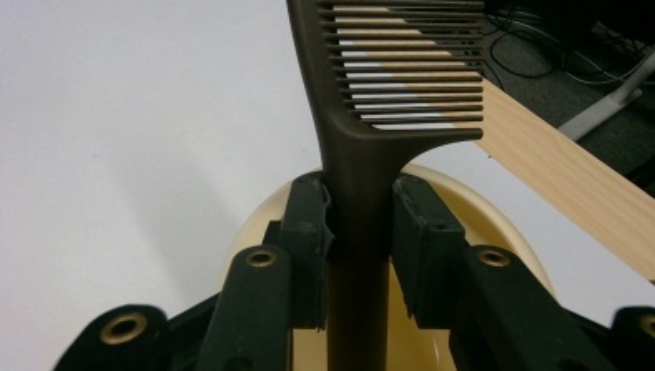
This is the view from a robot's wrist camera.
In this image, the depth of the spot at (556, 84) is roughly 138.9 cm.
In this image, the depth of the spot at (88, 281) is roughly 18.9 cm.
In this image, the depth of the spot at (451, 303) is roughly 7.6 cm.
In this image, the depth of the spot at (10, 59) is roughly 28.1 cm.
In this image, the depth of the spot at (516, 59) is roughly 146.4 cm.
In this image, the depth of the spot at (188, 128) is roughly 25.5 cm.
